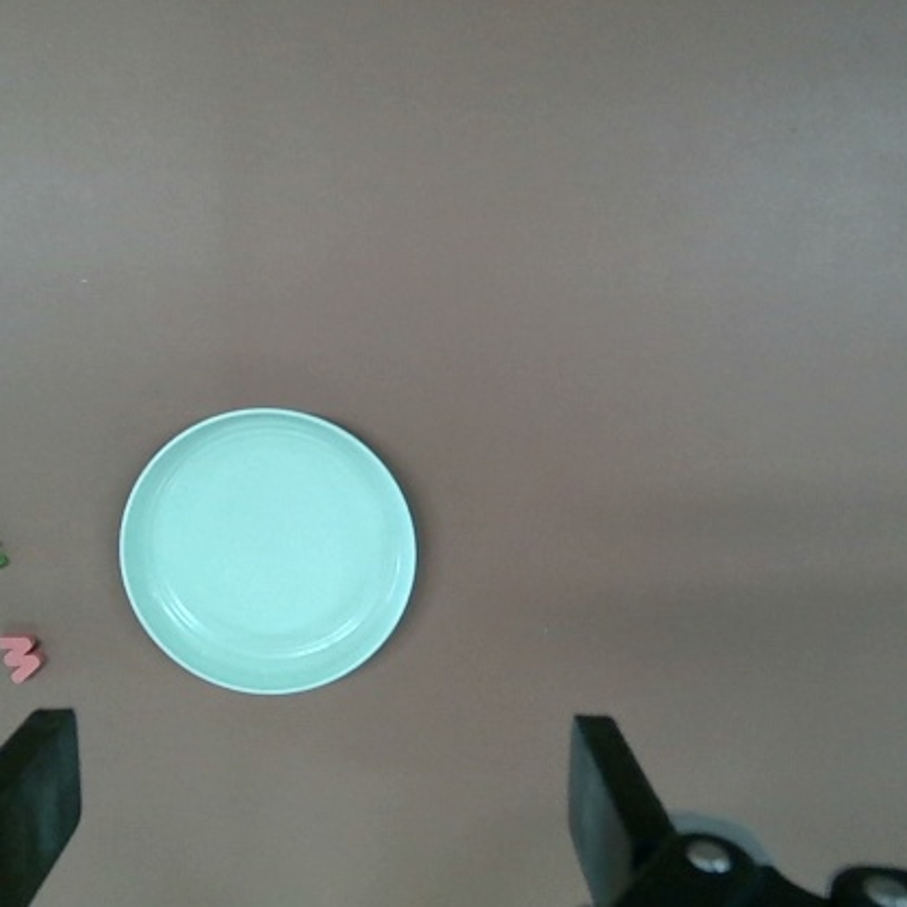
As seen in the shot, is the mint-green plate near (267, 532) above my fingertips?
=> yes
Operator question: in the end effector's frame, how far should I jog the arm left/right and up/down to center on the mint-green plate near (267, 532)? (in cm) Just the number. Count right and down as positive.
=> (-6.8, 6.0)
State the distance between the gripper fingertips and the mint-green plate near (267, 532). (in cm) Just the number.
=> 42.4
